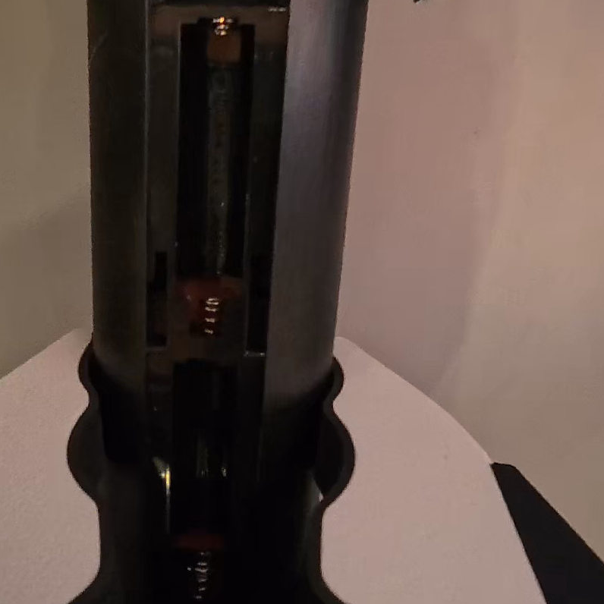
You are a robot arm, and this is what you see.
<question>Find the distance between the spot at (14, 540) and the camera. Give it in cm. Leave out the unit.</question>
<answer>6.9</answer>
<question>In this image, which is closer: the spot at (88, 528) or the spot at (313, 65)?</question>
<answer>spot at (88, 528)</answer>
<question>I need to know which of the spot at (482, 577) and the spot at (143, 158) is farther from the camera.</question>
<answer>spot at (143, 158)</answer>
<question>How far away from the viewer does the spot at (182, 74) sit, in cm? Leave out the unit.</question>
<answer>9.6</answer>
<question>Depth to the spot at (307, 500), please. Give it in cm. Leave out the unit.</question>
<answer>11.1</answer>
